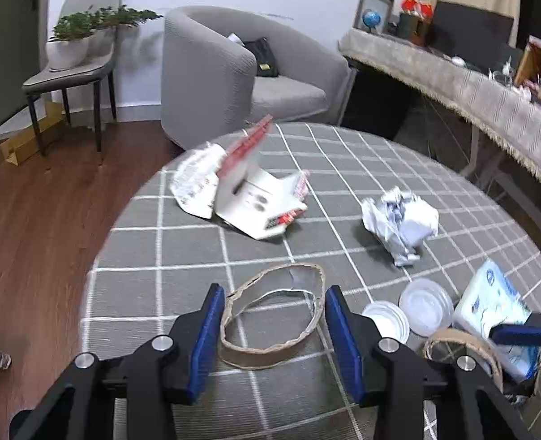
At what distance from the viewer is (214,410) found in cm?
9.9

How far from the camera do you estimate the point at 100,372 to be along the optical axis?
6.4 centimetres

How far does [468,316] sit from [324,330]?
0.084 metres

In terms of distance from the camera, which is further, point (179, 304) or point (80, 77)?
point (80, 77)

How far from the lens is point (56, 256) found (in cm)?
68.6

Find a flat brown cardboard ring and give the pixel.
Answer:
[272, 319]

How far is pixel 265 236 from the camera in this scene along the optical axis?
180 millimetres

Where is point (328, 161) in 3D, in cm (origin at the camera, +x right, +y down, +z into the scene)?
(6.1, -6.1, 28.1)

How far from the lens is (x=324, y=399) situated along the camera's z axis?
4.35 inches

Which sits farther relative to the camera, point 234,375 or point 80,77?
point 80,77

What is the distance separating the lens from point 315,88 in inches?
44.83

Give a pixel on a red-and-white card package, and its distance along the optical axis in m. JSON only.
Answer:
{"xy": [254, 203], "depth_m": 0.202}

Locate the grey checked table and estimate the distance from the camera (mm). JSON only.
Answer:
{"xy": [169, 252], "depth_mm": 160}

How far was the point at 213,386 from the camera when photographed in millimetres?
108

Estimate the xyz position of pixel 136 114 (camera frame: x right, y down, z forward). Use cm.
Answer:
(-78.6, -62.0, 139.1)

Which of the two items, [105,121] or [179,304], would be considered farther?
[105,121]

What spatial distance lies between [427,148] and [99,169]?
1.734 m

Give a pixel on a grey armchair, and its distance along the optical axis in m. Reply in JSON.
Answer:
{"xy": [232, 73], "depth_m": 0.699}

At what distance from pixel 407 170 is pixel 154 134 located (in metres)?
1.349

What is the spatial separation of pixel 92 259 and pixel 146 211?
0.718 m

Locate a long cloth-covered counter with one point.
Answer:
(500, 104)

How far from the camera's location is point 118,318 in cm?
12.1
